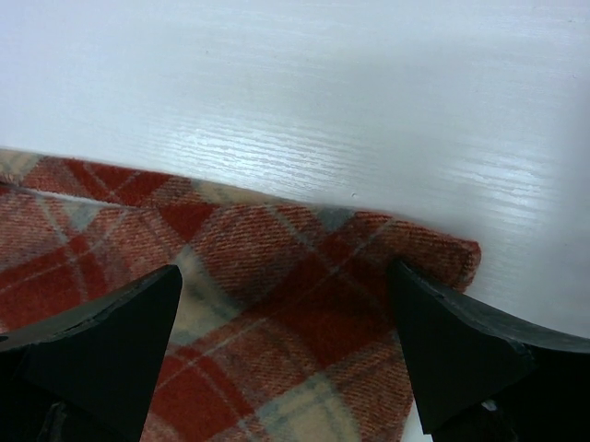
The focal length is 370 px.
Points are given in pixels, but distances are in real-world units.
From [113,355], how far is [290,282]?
0.264 ft

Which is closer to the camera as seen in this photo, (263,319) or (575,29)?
(575,29)

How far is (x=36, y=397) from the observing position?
0.222 ft

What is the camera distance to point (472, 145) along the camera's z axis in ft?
0.442

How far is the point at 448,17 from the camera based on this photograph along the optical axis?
130 millimetres

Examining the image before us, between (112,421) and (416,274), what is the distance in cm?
10.0

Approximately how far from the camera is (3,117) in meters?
0.192

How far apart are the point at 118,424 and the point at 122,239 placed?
0.098 metres

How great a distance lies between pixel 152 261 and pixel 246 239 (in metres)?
0.049

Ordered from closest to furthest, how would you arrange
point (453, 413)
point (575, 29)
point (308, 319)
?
point (453, 413) → point (575, 29) → point (308, 319)

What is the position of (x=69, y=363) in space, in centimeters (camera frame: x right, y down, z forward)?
(-4.9, 3.0, 7.7)

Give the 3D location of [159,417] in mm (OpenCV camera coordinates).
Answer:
(-73, 103, 192)

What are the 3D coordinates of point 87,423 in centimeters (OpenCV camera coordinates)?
(-4.8, 4.6, 8.3)

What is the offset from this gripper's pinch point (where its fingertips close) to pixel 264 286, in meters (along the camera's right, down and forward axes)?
(-0.010, 0.009, 0.015)

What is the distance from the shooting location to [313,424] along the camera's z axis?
0.559 ft

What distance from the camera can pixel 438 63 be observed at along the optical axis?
0.133 metres

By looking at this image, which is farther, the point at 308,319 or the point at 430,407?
the point at 308,319

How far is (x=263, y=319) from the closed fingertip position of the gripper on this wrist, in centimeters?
3.2

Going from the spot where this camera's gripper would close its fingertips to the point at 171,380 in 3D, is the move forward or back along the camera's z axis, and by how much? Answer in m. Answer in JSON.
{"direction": "forward", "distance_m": 0.035}

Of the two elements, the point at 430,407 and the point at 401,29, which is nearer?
the point at 430,407

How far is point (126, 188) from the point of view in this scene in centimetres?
17.6

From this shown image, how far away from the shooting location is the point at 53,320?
0.090 metres

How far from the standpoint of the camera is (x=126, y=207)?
178mm

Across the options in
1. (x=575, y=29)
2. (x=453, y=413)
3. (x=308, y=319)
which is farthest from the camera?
(x=308, y=319)

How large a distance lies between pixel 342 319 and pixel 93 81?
0.162 metres

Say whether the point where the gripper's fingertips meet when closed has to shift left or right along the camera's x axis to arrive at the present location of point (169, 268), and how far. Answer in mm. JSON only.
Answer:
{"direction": "left", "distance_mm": 44}

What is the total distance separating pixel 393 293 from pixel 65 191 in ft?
0.557
